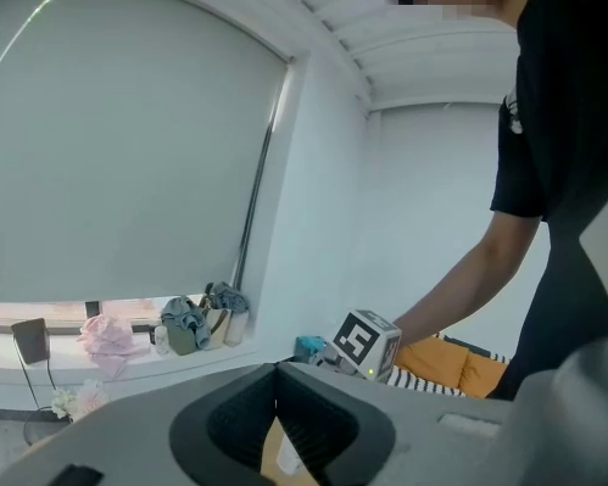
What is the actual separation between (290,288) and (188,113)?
4.551ft

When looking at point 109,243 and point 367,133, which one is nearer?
point 109,243

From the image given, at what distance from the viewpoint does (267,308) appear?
1.226 meters

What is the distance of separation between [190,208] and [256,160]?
614mm

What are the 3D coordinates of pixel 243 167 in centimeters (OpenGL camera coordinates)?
(-42.0, 55.1, -123.9)

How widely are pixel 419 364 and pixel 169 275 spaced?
1.865m

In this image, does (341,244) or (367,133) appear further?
(367,133)

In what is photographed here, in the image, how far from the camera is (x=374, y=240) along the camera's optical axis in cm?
188.8

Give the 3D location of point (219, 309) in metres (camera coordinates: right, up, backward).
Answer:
(-0.496, -0.395, -0.967)

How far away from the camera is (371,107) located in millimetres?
1961

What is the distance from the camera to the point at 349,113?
1.726 m

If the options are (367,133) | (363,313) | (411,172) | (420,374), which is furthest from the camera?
(367,133)

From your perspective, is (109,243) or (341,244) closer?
(109,243)

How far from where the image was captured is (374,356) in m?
0.192

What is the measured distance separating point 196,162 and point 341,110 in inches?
56.29

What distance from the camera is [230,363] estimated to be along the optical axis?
40.40 inches

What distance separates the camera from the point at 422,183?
167.5 centimetres

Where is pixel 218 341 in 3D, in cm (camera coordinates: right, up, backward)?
(-51.4, -60.2, -94.3)

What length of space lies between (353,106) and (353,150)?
51.2 cm

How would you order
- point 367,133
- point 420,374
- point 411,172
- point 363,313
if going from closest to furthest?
point 363,313
point 420,374
point 411,172
point 367,133

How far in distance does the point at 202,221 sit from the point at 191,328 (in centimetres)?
67.0

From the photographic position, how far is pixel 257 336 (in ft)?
3.891

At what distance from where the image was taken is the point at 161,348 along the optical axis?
71.4 cm
